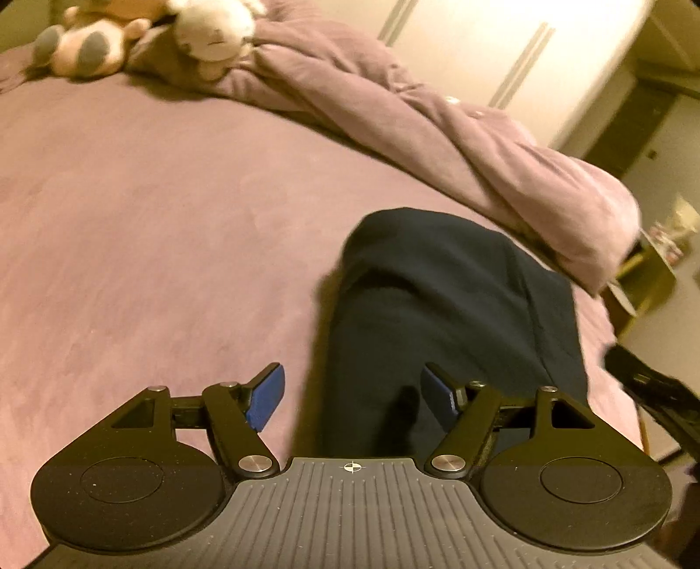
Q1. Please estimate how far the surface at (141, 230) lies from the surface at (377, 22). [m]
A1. Around 2.016 metres.

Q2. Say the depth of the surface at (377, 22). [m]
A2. Around 1.490 metres.

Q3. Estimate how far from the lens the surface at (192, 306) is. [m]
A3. Around 0.251 metres.

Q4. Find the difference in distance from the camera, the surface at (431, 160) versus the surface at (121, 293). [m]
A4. Around 0.352 metres.

